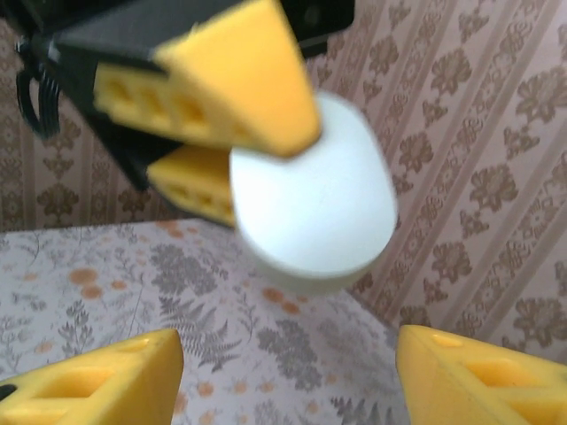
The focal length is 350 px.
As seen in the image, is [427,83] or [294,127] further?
[427,83]

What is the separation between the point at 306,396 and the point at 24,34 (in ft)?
1.525

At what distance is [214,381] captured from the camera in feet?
1.417

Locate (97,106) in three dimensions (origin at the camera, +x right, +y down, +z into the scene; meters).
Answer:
(-0.058, -0.032, 0.105)

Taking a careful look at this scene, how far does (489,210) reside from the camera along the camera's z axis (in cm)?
51.9

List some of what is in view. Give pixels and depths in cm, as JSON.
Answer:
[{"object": "case", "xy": [314, 199], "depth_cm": 8.1}]

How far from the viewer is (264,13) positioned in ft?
0.275

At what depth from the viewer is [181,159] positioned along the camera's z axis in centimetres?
12.4

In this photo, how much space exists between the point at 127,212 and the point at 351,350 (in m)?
0.545

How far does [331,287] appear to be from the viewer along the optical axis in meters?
0.080

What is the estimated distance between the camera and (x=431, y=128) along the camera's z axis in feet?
1.918

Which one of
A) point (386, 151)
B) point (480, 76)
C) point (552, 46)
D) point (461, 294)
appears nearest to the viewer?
point (552, 46)

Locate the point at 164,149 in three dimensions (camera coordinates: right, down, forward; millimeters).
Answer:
(-45, -23, 128)

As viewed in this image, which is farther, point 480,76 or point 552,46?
point 480,76

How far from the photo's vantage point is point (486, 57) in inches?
20.16

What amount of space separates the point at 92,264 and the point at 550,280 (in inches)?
26.76

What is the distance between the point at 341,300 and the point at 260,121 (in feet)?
2.024

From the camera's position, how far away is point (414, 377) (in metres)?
0.083
